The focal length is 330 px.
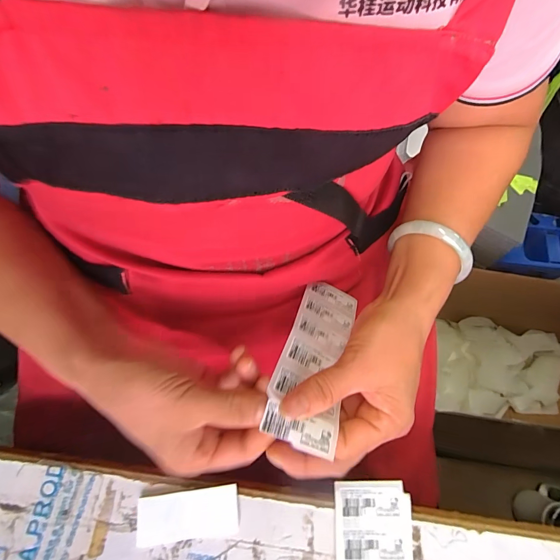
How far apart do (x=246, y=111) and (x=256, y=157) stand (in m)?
0.03

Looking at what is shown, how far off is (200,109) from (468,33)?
0.14 metres

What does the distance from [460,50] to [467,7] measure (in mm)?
18

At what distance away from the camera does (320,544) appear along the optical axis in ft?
0.83

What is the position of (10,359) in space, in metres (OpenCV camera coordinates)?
(-0.623, 0.182, 0.823)

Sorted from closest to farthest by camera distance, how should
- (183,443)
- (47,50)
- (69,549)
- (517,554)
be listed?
(47,50)
(183,443)
(517,554)
(69,549)

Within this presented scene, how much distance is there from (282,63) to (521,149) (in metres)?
0.24

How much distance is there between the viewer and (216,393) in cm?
21.5

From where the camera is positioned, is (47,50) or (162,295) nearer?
(47,50)

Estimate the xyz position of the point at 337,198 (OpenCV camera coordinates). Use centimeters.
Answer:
(4.3, -6.0, 24.2)

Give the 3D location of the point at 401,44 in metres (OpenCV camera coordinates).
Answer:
(0.060, -0.116, 0.158)

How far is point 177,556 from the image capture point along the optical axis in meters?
0.26

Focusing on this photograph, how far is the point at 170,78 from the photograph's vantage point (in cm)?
15.3

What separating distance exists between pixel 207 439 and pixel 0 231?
23.2cm

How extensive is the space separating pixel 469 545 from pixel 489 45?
32.9cm

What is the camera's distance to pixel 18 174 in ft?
0.62

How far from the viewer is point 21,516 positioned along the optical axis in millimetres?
280

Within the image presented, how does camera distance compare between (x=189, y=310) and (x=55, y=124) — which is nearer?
(x=55, y=124)

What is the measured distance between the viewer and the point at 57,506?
28.0 centimetres

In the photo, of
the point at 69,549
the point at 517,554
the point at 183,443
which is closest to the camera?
the point at 183,443

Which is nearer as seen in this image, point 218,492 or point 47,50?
point 47,50

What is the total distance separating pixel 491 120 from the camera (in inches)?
10.35

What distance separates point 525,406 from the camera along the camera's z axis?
2.940 ft
